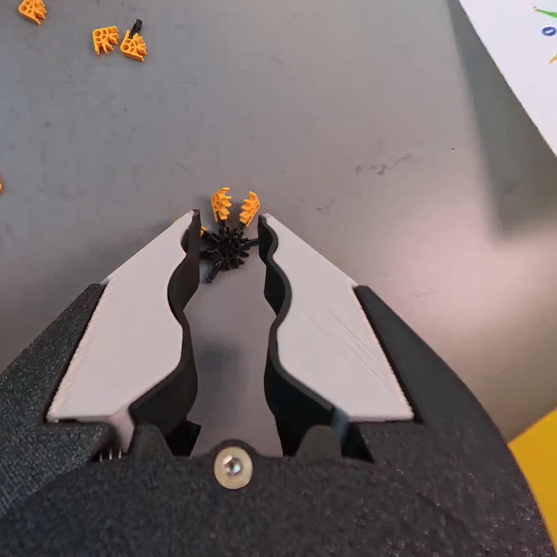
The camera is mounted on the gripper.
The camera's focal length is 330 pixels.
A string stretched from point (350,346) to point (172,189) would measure 13.6 cm.
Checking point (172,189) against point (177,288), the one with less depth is point (177,288).
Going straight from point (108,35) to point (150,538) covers 23.3 cm.
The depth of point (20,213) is 16.1 cm.
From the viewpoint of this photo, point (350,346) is 8.2 cm away.
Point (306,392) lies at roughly 7.1 cm from the camera.
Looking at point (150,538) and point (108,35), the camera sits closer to point (150,538).
